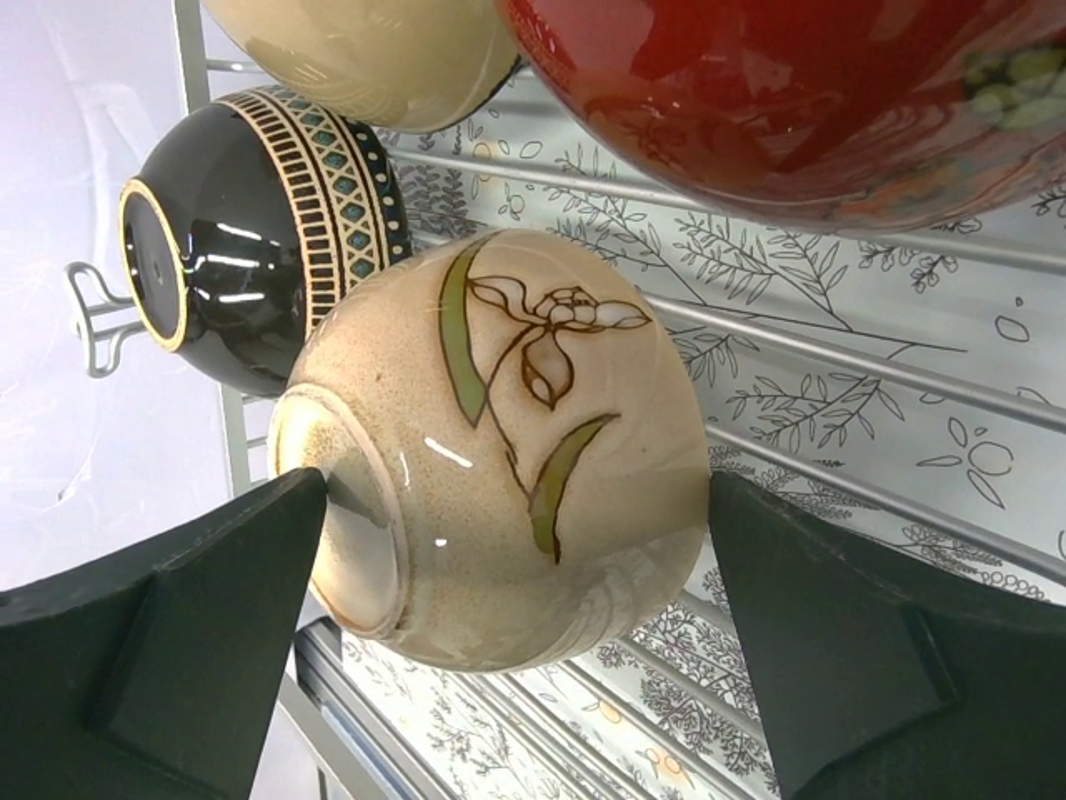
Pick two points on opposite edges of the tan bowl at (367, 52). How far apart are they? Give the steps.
True size ≈ 6.3 cm
Opposite edges: (262, 66), (515, 66)
Apparent size = 515 - 262 = 253 px
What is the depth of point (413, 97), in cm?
15.7
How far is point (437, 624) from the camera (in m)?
0.126
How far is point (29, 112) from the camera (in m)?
0.273
